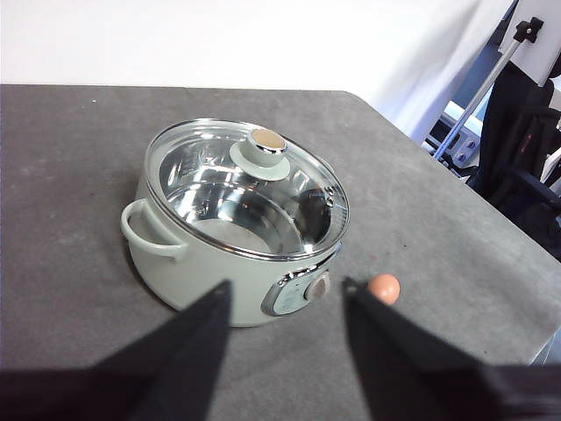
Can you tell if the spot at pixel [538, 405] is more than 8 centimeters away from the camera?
No.
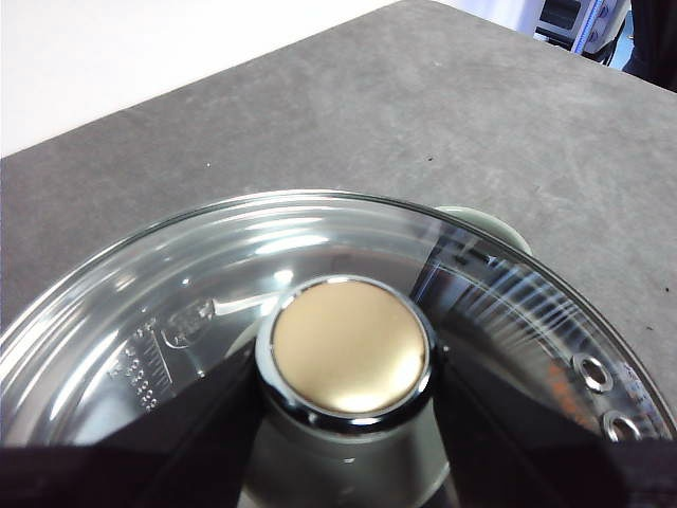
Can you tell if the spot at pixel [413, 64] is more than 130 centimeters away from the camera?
No.
